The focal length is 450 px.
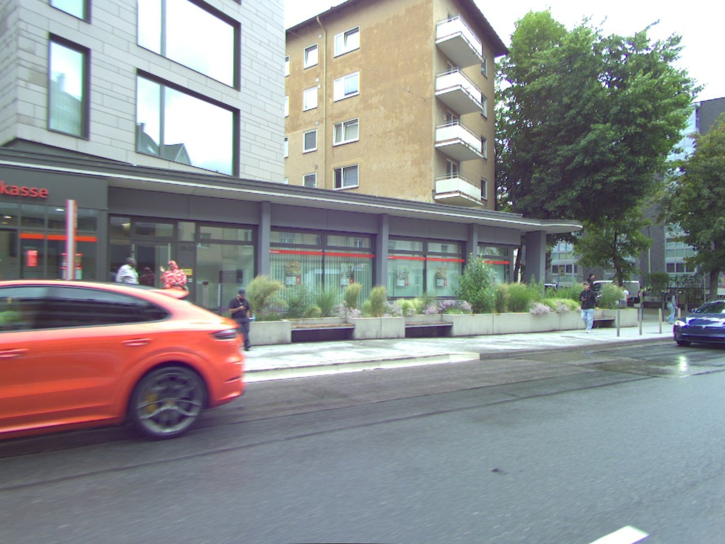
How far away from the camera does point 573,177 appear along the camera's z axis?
27365mm

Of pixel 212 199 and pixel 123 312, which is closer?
pixel 123 312

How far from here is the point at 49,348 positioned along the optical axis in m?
4.03

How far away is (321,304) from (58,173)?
25.9 ft

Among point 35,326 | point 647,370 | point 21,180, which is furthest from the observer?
point 21,180

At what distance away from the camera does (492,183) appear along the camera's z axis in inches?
1276

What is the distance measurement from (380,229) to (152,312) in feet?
45.9

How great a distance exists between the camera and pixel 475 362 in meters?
9.69

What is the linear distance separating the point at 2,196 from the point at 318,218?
9.61 meters

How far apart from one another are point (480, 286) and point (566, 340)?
3.63m

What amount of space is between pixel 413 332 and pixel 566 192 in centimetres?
1703

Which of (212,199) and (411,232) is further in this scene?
(411,232)

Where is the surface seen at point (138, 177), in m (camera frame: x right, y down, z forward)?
(-6.60, -2.66, 12.85)

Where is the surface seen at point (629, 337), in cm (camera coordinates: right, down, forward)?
(883, 207, 1519)

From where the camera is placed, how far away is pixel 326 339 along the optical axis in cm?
1178

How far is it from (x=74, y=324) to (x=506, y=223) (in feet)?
69.6

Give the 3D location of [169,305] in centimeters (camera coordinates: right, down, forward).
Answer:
(-213, 35, 482)

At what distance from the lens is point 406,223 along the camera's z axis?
63.1 feet

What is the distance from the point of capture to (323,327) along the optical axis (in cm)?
1292

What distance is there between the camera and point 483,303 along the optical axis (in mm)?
17226

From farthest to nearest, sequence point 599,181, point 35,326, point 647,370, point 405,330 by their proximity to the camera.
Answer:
point 599,181 > point 405,330 > point 647,370 > point 35,326

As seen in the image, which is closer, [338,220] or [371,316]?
[371,316]

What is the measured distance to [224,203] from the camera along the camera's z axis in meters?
15.0
